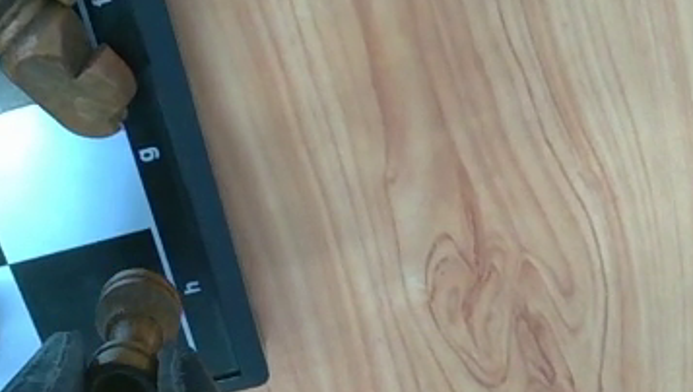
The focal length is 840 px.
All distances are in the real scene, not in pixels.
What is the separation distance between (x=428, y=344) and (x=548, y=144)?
55 mm

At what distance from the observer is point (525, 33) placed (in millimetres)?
187

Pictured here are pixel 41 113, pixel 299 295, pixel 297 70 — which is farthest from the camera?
pixel 299 295

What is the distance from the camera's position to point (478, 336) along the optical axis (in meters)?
0.216

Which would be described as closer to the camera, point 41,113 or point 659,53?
point 41,113

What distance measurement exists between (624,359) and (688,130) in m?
0.060

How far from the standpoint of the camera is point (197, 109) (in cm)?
17.8

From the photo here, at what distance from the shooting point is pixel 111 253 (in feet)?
0.558

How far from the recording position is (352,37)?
0.180 metres

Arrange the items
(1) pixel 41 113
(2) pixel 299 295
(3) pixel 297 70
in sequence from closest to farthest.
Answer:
(1) pixel 41 113 → (3) pixel 297 70 → (2) pixel 299 295

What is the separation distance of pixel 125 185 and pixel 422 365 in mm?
93

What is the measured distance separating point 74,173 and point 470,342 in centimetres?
10.8

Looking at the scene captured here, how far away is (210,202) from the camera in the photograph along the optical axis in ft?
0.560

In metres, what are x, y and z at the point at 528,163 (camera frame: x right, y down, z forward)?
(0.039, -0.007, 0.200)

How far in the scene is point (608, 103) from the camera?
0.198 meters

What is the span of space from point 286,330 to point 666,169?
9.3 centimetres

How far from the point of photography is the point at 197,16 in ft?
0.562

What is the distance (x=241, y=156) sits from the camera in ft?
0.607

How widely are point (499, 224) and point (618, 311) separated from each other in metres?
0.040

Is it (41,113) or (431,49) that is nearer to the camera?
(41,113)

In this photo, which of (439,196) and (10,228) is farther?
(439,196)

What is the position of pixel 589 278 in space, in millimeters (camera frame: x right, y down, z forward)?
(56, 20, 215)

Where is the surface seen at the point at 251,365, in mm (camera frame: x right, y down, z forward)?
(-22, 39, 188)
